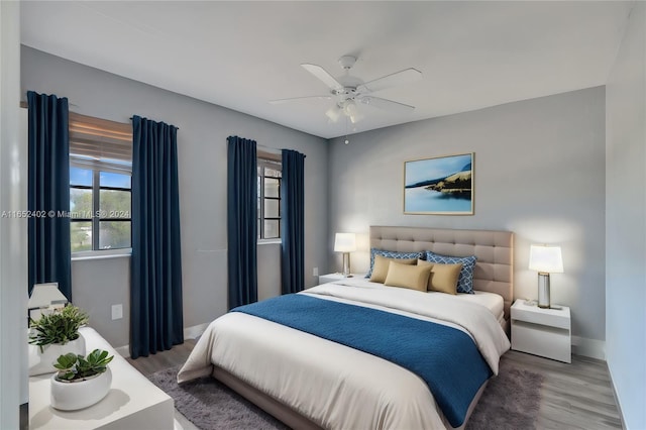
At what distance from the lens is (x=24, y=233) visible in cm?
92

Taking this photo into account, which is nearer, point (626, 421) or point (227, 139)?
point (626, 421)

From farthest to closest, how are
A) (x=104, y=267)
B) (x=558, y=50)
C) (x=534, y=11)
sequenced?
(x=104, y=267), (x=558, y=50), (x=534, y=11)

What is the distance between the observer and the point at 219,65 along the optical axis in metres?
2.75

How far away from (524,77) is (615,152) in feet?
3.25

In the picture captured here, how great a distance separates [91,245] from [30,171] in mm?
792

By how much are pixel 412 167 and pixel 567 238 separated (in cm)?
190

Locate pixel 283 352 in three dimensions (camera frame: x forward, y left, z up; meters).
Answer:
(2.10, 0.26, -0.90)

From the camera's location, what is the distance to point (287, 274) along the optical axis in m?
4.55

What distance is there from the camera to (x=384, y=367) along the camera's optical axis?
5.96ft

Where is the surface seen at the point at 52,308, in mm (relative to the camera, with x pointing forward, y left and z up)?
(1674, 1408, -487)

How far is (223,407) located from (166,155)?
240cm

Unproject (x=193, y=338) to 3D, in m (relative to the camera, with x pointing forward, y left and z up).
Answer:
(3.57, 1.44, -1.37)

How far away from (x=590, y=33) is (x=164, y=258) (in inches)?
159

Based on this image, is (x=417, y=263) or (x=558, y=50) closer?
(x=558, y=50)

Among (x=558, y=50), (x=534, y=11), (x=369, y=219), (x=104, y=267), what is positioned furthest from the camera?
(x=369, y=219)

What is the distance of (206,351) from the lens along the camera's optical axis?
2566 millimetres

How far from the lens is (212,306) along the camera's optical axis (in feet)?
12.3

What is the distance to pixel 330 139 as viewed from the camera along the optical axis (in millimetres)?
5355

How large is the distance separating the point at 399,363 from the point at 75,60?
3435mm

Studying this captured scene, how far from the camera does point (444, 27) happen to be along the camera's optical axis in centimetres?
220

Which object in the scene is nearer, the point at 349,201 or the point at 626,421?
the point at 626,421

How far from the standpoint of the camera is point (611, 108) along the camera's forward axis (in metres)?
2.76
